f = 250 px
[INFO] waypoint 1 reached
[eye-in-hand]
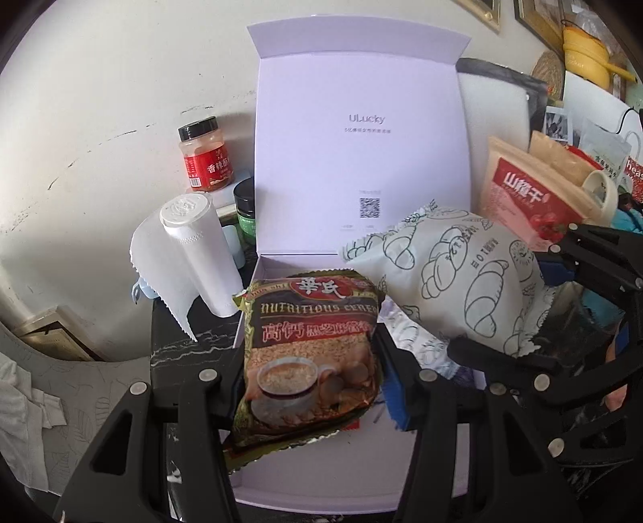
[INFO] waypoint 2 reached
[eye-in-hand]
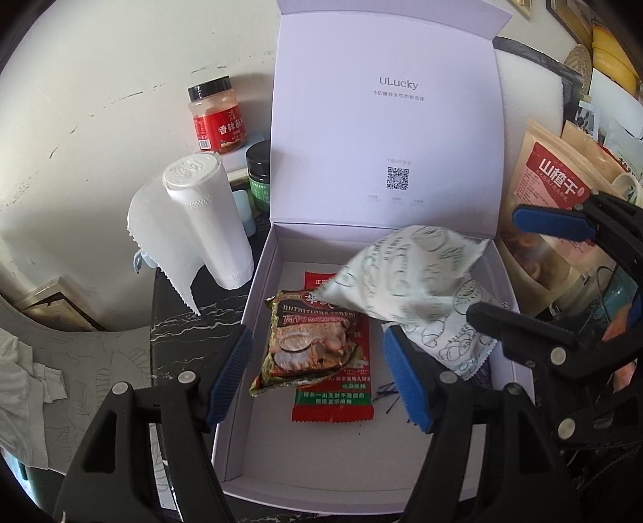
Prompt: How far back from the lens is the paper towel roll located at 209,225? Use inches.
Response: around 7.3 inches

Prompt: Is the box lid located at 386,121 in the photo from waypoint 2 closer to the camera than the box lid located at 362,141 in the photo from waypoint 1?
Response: yes

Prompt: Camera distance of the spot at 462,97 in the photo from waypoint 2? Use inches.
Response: around 6.5 inches

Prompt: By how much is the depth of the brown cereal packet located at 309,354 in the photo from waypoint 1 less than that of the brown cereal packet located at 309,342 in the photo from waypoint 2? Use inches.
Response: 2.6 inches

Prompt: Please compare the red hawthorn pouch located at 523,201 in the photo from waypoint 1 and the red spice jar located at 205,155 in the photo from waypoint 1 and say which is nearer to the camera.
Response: the red hawthorn pouch

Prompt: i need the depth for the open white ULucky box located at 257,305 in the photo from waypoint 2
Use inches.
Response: around 7.6 inches

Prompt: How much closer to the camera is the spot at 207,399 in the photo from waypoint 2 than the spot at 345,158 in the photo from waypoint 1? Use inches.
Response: 6.4 inches

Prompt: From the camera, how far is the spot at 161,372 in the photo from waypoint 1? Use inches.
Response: around 8.4 inches

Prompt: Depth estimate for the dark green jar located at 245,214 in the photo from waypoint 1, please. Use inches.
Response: around 12.3 inches

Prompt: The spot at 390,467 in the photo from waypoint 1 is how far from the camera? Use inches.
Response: around 5.7 inches

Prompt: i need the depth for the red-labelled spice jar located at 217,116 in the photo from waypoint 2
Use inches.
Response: around 10.5 inches

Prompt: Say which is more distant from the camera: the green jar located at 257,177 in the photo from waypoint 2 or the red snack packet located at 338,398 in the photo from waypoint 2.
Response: the green jar

